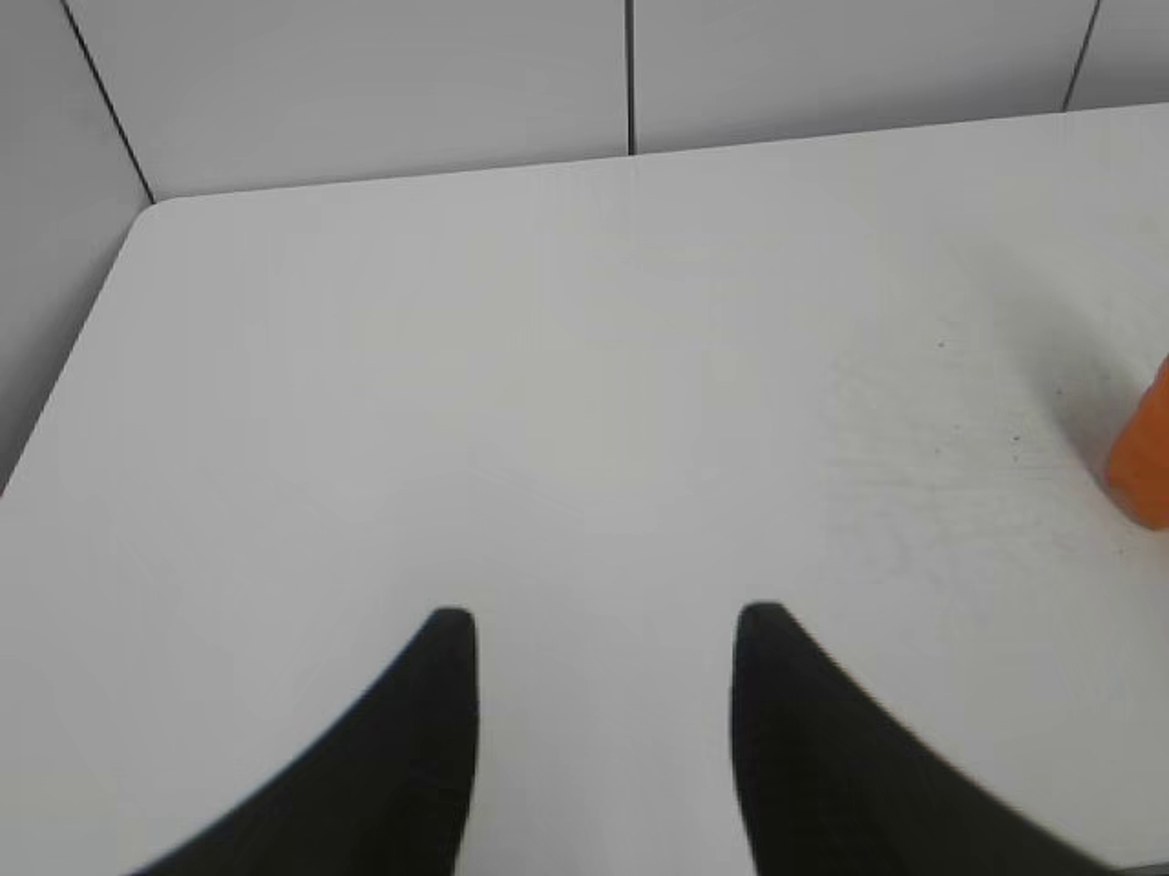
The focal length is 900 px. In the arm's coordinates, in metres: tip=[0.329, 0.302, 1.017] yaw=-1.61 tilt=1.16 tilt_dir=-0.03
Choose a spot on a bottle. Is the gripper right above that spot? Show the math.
Bottle: pixel (1140, 458)
Spot straight below the gripper: below the picture
Error right in the picture ≈ 0.256 m
Error up in the picture ≈ 0.234 m
Picture right, in the arm's axes = (cos(yaw), sin(yaw)) = (cos(-1.61), sin(-1.61)) = (-0.039, -0.999)
Picture up, in the arm's axes = (-sin(yaw), cos(yaw)) = (0.999, -0.039)
Move = error right * picture right + error up * picture up = 0.256 * (-0.039, -0.999) + 0.234 * (0.999, -0.039) = (0.224, -0.265) m
Goal = tip + move = (0.329, 0.302) + (0.224, -0.265) = (0.553, 0.037) m
Distance to move = sqrt(0.224^2 + (-0.265)^2) = 0.347 m
Lined up (within 0.02 m)? 0.347 >= 0.02, so no
